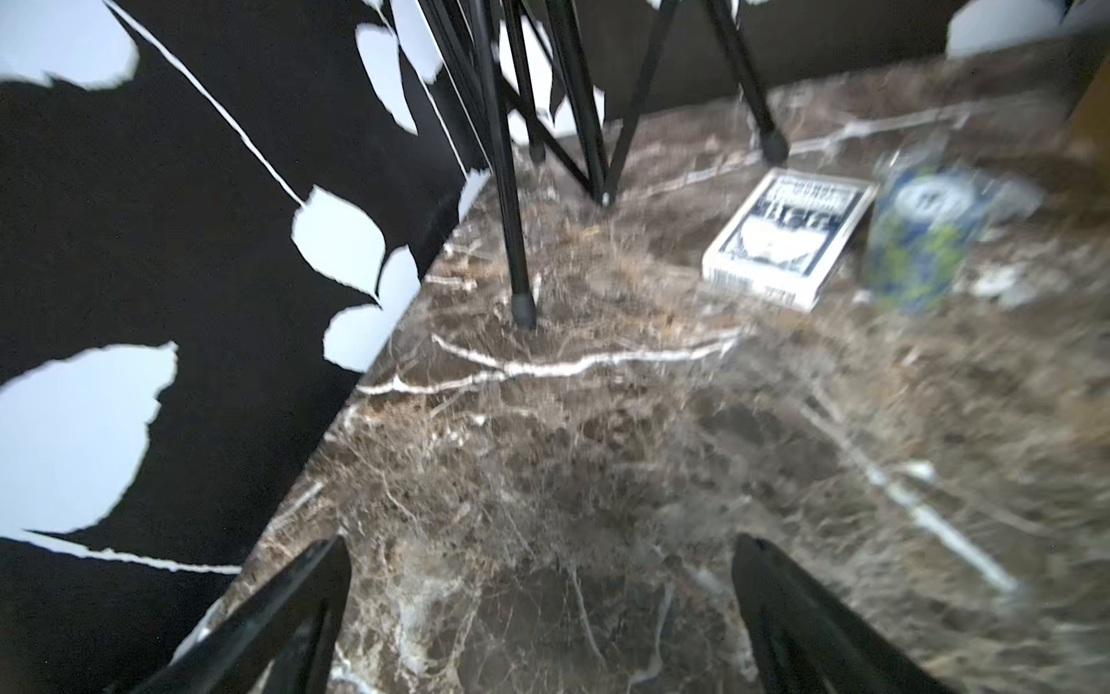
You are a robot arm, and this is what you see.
Relative to the camera, what is the 3D location of the small jar? Give three values in metres along the axes x right, y down, z forward.
[0.176, -0.042, 0.182]

